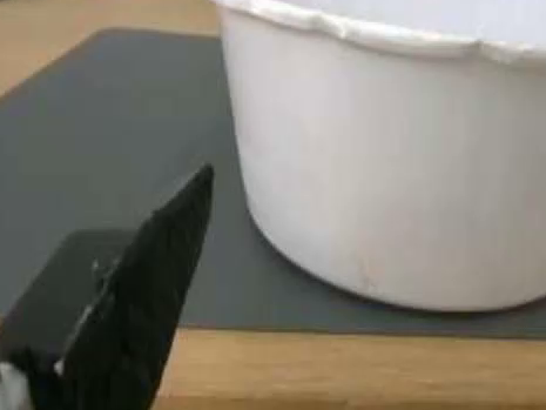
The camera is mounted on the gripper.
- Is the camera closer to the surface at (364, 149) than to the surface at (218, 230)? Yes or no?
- yes
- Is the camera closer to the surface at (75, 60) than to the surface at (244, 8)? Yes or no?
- no
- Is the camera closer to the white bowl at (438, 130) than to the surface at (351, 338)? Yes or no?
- yes
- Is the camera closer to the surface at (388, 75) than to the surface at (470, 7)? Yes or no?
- yes
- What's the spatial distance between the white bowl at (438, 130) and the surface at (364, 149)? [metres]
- around 0.028 m
